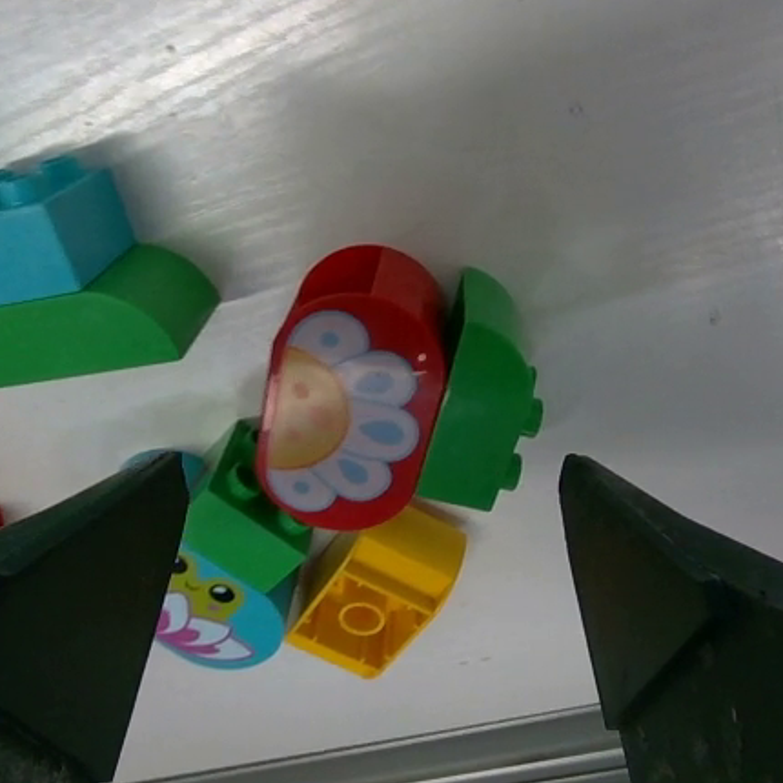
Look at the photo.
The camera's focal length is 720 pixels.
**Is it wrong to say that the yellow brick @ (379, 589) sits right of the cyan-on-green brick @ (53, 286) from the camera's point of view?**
no

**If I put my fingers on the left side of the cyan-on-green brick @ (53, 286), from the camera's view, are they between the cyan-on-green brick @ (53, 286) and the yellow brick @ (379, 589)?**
no

